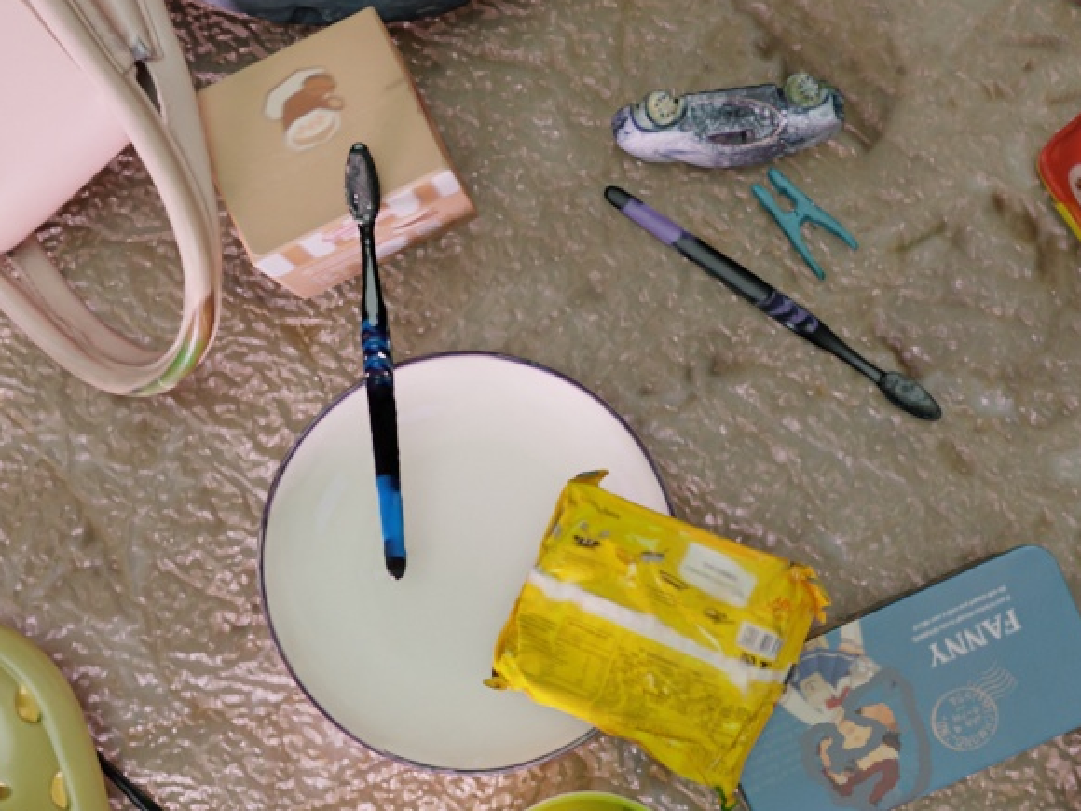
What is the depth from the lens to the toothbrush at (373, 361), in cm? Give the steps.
Edges: (360, 143), (390, 576)
Real size parallel to the image plane ~ 18.4 cm
Size in the image = sqrt((390 - 360)**2 + (576 - 143)**2) = 434 px
Focal length ~ 1710 px
Depth = focal length * real size / size in the image = 1710 * 18.4 / 434 = 72.5 cm
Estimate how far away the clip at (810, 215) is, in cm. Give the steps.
Edges: (769, 167), (851, 249)
Real size parallel to the image plane ~ 5.3 cm
Size in the image = sqrt((851 - 769)**2 + (249 - 167)**2) = 116 px
Depth = focal length * real size / size in the image = 1710 * 5.3 / 116 = 78.1 cm
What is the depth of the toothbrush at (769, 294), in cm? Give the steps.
Edges: (605, 186), (940, 417)
Real size parallel to the image plane ~ 18.8 cm
Size in the image = sqrt((940 - 605)**2 + (417 - 186)**2) = 407 px
Depth = focal length * real size / size in the image = 1710 * 18.8 / 407 = 79.0 cm
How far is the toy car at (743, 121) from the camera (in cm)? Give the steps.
Edges: (615, 140), (845, 110)
Real size parallel to the image plane ~ 10.5 cm
Size in the image = sqrt((845 - 615)**2 + (140 - 110)**2) = 232 px
Depth = focal length * real size / size in the image = 1710 * 10.5 / 232 = 77.4 cm
